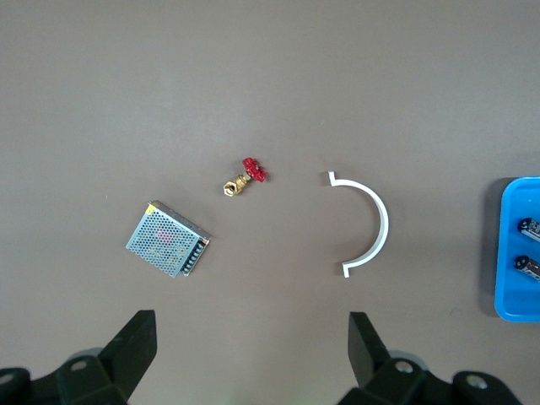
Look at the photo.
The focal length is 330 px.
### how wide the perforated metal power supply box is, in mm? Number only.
127

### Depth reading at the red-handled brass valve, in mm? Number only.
571

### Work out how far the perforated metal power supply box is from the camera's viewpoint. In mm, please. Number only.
607

